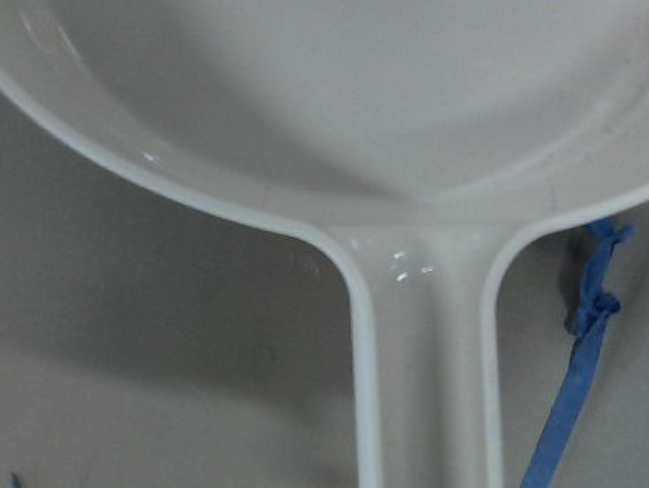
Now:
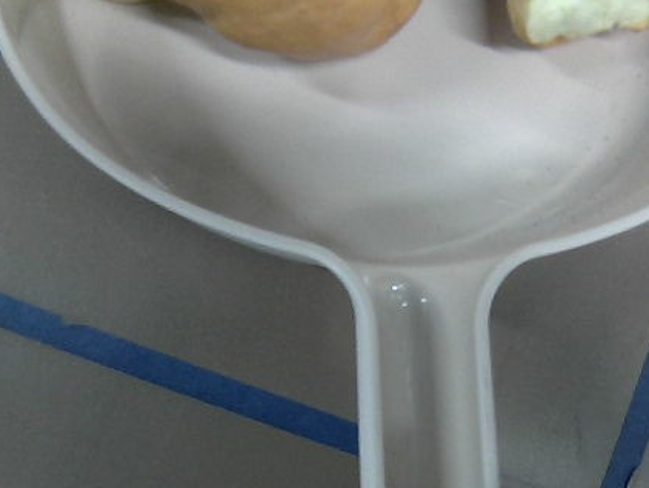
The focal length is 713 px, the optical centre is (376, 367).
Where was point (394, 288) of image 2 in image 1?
moved
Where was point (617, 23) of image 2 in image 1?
out of view
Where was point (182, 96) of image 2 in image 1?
out of view
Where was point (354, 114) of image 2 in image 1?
out of view
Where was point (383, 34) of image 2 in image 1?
out of view
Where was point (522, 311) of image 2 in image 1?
out of view
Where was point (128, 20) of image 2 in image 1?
out of view
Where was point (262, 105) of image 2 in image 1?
out of view
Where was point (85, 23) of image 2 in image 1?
out of view
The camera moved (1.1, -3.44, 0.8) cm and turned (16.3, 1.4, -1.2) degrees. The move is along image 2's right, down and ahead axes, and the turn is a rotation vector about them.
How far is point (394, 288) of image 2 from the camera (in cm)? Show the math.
In image 1: it moved, so can't triangulate
Estimated depth ≈ 16.1 cm
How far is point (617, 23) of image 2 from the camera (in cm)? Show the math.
In image 1: out of view, so can't triangulate
Estimated depth ≈ 21.3 cm
